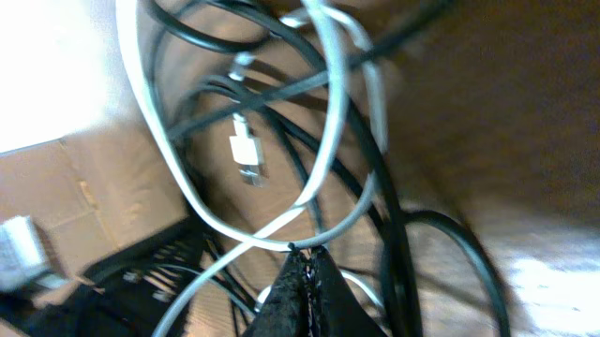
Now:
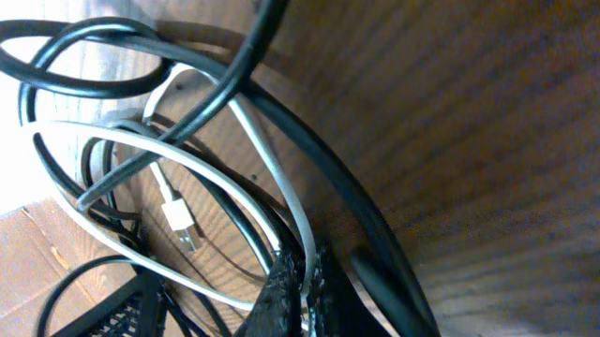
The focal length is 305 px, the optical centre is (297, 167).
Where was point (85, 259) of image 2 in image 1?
[117, 197]
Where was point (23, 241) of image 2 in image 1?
[56, 170]
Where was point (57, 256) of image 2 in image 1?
[84, 191]
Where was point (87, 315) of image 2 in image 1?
[143, 241]
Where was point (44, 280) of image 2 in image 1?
[70, 211]
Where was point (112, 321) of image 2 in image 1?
[163, 252]
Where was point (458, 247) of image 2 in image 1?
[586, 224]
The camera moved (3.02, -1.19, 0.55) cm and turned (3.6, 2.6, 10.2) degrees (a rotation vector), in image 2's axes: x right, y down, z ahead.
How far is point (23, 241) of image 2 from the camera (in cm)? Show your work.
Same point in image 1: (56, 170)
Lens distortion: small
With the camera's turn undone = (56, 170) rotated by (-3.6, -2.6, -10.2) degrees = (37, 235)
Disparity in x = 37 - 23 = 14 px
Pixels from centre = 37 - 297 = -260 px
Depth = (focal length * move right - pixels from centre * move ahead) / disparity = (305 * 3.02 - (-260) * 0.55) / 14 = (921.1 - (-143)) / 14 = 1064.1 / 14 = 76.0 cm
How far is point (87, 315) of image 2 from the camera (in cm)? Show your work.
Same point in image 1: (143, 241)
Lens distortion: small
With the camera's turn undone = (143, 241) rotated by (-3.6, -2.6, -10.2) degrees = (140, 292)
Disparity in x = 140 - 87 = 53 px
Pixels from centre = 140 - 297 = -157 px
Depth = (focal length * move right - pixels from centre * move ahead) / disparity = (305 * 3.02 - (-157) * 0.55) / 53 = (921.1 - (-86.35)) / 53 = 1007.45 / 53 = 19.0 cm
